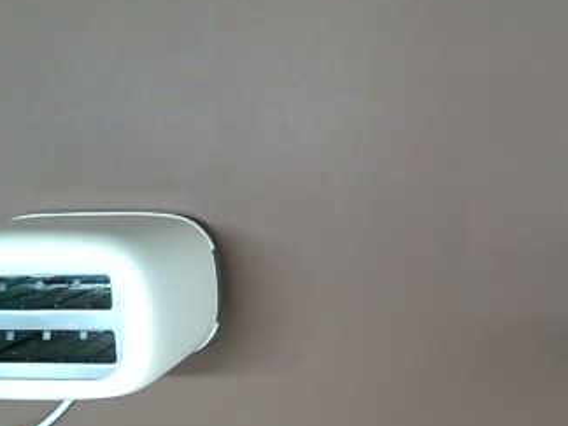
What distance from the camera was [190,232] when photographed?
2.092ft

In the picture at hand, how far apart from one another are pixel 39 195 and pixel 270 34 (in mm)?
275

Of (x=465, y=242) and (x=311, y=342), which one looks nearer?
(x=465, y=242)

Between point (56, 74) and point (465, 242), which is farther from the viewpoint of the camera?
point (56, 74)

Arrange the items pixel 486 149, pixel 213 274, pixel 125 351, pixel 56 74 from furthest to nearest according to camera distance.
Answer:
pixel 56 74, pixel 213 274, pixel 486 149, pixel 125 351

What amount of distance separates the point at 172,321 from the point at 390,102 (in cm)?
27.1

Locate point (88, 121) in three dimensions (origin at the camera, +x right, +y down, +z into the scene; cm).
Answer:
(-18.1, -8.5, 68.2)

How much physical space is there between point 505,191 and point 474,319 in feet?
0.405

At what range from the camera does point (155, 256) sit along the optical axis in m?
0.543

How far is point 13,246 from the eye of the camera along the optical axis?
21.25 inches

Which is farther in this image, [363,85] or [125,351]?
[363,85]

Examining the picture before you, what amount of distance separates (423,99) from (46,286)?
1.166 feet

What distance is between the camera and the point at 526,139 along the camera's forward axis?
23.44 inches

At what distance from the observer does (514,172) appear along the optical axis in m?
0.600

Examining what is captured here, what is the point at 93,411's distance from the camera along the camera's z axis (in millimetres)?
710

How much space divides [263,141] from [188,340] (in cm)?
19.5

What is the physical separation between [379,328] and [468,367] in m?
0.093

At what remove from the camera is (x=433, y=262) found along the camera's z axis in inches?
24.52

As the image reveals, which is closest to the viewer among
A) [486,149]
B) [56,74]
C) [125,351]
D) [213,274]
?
[125,351]

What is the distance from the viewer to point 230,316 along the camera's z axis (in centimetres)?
67.0

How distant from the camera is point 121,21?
666 millimetres

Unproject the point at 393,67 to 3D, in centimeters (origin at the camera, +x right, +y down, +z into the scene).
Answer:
(10.0, -13.1, 61.6)

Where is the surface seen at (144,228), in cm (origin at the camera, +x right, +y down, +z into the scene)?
(-11.6, 1.5, 60.3)
